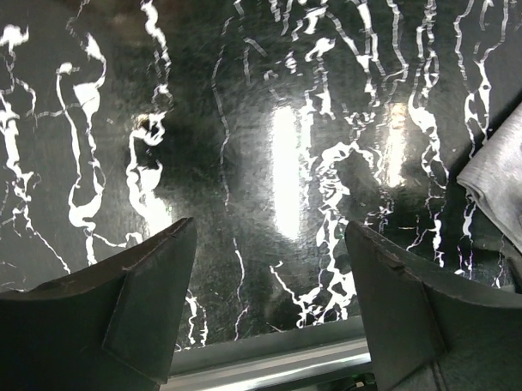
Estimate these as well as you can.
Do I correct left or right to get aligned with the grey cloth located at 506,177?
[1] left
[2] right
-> 2
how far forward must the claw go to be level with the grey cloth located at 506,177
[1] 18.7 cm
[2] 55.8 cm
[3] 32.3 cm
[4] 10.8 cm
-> 4
